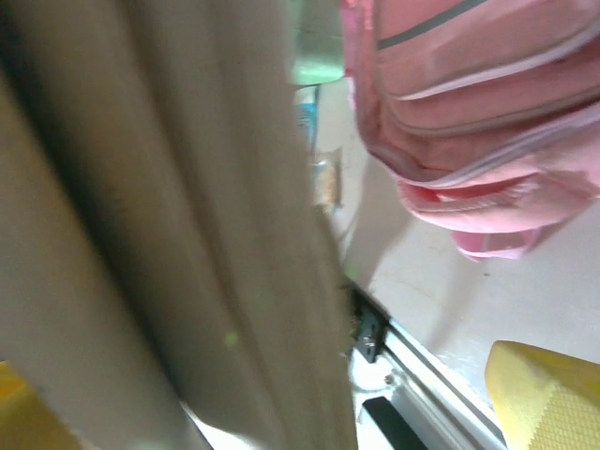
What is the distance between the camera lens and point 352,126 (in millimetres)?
511

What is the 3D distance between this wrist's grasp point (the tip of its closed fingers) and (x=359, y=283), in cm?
42.5

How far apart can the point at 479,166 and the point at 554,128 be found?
4.5 cm

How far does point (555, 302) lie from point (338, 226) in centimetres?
32.9

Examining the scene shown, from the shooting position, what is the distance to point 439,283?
36.4 centimetres

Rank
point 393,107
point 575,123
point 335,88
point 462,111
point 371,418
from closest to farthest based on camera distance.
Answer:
1. point 575,123
2. point 462,111
3. point 393,107
4. point 371,418
5. point 335,88

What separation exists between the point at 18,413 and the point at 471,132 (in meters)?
0.275

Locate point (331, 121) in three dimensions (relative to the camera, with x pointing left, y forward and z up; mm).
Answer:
(-52, 572, 161)

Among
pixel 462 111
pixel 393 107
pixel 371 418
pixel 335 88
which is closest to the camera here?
pixel 462 111

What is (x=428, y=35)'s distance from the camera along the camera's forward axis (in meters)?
0.292

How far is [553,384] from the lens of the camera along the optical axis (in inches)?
2.76

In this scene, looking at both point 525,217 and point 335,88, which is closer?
point 525,217

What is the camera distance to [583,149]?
0.184 m

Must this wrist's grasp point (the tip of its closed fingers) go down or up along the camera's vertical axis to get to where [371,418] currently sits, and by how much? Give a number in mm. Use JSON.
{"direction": "down", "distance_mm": 187}

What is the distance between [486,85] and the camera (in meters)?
0.245

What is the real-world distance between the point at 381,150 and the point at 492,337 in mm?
188

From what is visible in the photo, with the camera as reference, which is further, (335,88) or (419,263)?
(335,88)

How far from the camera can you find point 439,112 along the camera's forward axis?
0.929ft

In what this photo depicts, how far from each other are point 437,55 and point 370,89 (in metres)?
0.103

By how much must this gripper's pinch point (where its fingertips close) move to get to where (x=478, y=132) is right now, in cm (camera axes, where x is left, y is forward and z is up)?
(-12.2, 15.7, 9.7)

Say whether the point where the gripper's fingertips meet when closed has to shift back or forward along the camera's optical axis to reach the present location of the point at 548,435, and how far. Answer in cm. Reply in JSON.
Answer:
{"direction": "back", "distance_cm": 2.2}

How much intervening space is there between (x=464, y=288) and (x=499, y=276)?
0.133 feet

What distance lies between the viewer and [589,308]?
237 mm

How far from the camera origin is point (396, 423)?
410 mm

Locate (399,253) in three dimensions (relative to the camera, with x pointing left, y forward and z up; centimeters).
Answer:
(-11.6, 42.2, -3.3)

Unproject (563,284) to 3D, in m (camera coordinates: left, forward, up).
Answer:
(-0.184, 0.252, -0.041)
